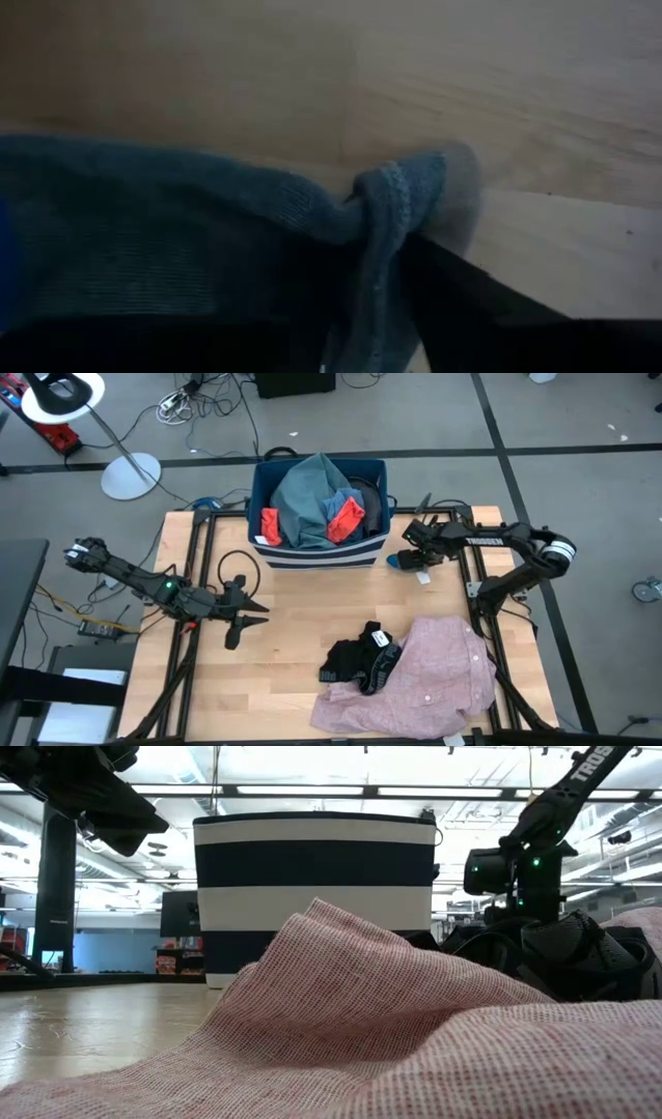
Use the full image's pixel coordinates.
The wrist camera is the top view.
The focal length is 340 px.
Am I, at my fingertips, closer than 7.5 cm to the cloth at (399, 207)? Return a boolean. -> true
